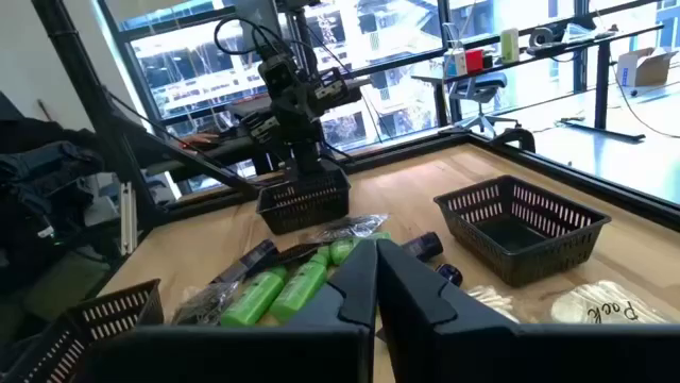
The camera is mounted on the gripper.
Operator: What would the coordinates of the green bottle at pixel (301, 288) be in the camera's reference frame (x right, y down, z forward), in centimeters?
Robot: (-5.0, 10.7, 37.8)
